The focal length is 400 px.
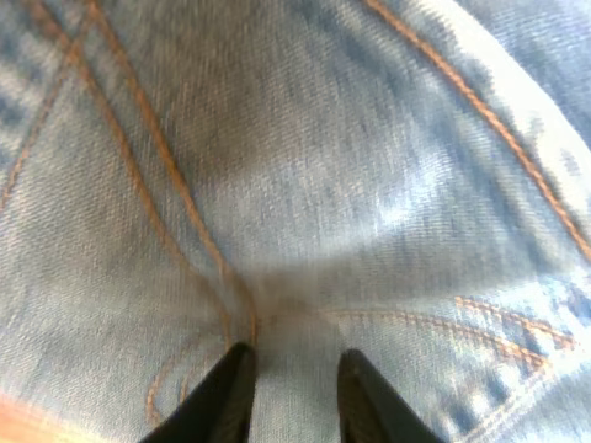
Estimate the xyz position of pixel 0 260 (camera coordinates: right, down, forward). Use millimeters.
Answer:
(-84, 11, 113)

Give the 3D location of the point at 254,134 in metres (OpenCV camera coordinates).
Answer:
(-0.011, -0.022, 0.104)

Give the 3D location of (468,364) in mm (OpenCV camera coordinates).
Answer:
(50, 41, 114)

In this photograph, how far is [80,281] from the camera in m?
0.12

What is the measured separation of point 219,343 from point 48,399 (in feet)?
0.19

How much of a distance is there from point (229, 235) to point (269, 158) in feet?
0.08

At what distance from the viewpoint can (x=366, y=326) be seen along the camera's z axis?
0.12 m

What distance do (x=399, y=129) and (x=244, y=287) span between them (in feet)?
0.20

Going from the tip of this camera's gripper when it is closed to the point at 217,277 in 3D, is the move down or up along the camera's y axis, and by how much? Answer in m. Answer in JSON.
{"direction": "up", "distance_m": 0.018}

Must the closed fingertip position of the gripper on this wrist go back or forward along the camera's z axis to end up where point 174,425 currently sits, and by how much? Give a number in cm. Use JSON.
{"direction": "back", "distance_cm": 3.7}

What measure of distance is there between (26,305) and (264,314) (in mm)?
69

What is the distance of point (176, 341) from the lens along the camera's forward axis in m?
0.12

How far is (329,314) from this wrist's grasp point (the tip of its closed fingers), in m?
0.02

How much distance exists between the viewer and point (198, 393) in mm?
68

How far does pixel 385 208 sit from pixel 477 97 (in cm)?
3.7

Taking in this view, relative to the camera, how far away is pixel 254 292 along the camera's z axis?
11.3 centimetres

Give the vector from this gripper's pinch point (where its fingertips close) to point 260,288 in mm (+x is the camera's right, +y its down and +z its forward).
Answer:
(-10, -15, 17)

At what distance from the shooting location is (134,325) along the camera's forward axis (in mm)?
115

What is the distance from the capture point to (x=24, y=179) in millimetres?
108

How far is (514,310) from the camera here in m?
0.12

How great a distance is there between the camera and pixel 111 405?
0.393 feet

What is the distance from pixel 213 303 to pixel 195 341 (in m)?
0.01
